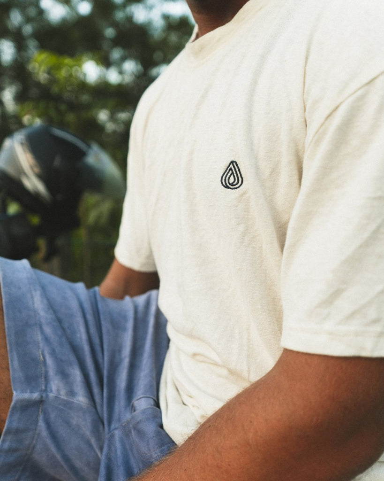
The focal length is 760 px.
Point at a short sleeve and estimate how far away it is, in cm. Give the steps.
Pixel: (135, 209)
Opposite edges: (135, 268), (139, 104)
Size in pixels = √((139 - 135)² + (268 - 104)²) = 164 px
Physical size ≈ 22.0 cm
Distance = focal length × physical size / size in pixels = 760 × 22.0 / 164 = 102.0 cm
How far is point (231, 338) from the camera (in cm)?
77.0
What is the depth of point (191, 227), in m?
0.802
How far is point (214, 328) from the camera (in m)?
0.781
